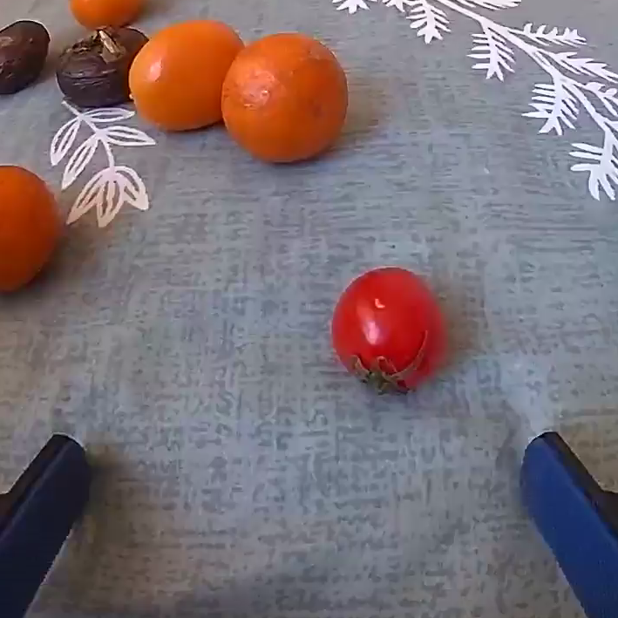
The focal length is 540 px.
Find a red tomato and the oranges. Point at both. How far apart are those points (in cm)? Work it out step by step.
Red tomato: at (386, 329), depth ~ 11.0 cm
Oranges: at (284, 96), depth ~ 14.3 cm
Offset across the image ~ 6.6 cm
Depth offset = 14.3 - 11.0 = 3.3 cm
Distance = sqrt(offset across the image**2 + depth offset**2) = sqrt(6.6**2 + 3.3**2) = 7.4 cm
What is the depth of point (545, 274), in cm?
13.9
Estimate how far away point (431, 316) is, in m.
0.113
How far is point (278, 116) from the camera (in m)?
0.146
